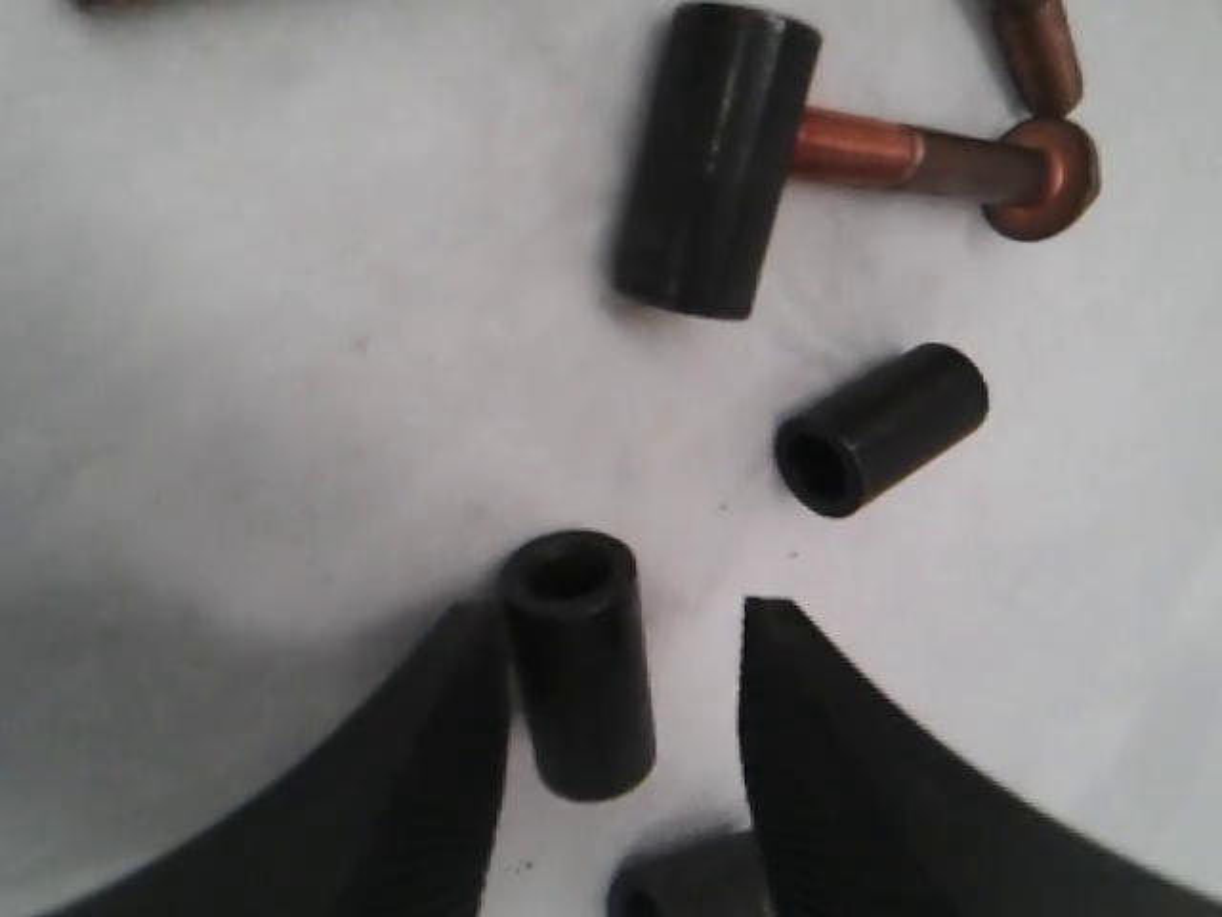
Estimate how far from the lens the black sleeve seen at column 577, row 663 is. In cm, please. 11.4
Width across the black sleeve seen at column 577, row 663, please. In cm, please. 1.7
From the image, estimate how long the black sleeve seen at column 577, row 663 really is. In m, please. 0.035
